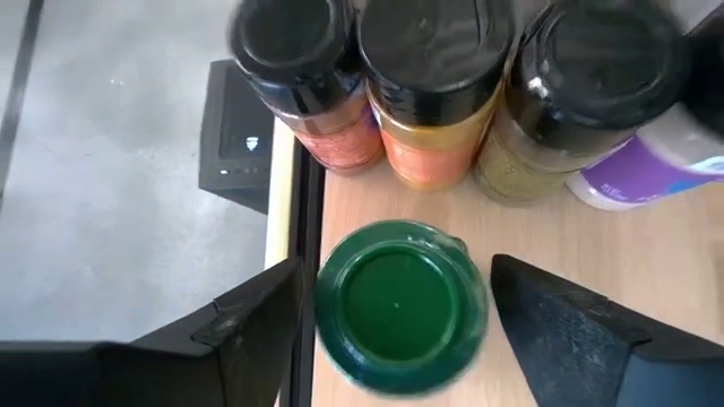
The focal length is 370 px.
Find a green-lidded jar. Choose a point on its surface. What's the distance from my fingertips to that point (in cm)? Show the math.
Where the fingertips would meet: pixel (398, 270), depth ~ 11.0 cm
Green-lidded jar: pixel (398, 296), depth ~ 8.6 cm
Forward = object depth - fingertip depth = 8.6 - 11.0 = -2.4 cm
Right of the fingertips ~ -0.2 cm
Down from the fingertips ~ 0.2 cm
Total distance = sqrt(forward**2 + right**2 + down**2) = sqrt((-2.4)**2 + (-0.2)**2 + 0.2**2) = 2.4 cm
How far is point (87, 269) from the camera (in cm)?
119.4
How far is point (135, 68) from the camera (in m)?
1.325
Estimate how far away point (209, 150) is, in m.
0.617
